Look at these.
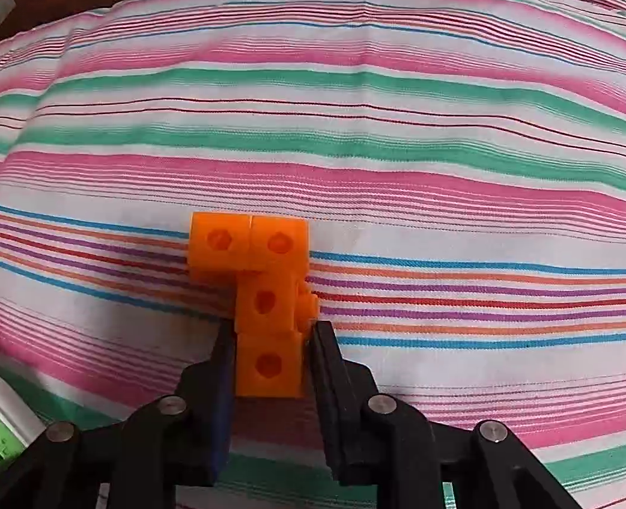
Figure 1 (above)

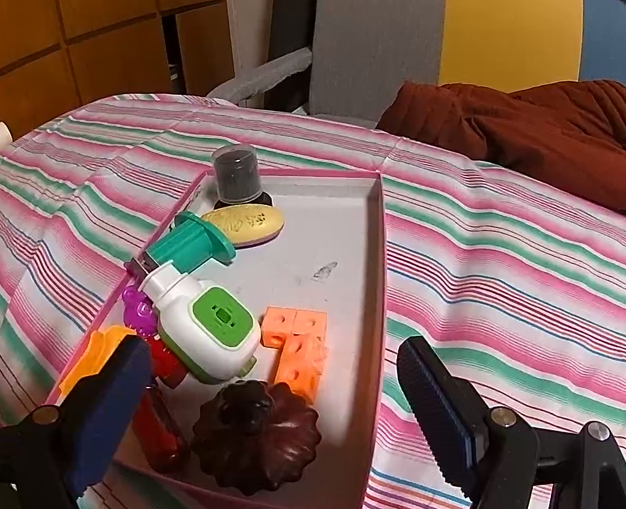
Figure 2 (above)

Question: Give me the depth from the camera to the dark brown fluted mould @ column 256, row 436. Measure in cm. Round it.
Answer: 15

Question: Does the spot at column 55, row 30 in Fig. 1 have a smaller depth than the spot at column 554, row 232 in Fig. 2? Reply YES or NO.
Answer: YES

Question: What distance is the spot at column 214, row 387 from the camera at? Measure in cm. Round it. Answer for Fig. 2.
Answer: 22

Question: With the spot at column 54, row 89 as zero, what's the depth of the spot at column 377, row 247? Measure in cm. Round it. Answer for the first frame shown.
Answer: -6

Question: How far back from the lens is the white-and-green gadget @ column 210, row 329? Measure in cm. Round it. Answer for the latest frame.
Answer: 19

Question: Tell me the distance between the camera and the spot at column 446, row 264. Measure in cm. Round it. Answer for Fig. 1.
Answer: 14

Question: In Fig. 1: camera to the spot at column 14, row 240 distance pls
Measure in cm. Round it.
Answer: 14

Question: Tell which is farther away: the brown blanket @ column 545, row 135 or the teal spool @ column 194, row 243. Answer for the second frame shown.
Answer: brown blanket

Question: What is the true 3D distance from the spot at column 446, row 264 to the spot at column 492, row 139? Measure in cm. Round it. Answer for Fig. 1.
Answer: 7

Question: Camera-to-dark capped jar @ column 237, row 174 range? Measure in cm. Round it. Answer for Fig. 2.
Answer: 32

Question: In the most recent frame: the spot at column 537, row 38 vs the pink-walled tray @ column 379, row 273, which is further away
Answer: spot at column 537, row 38

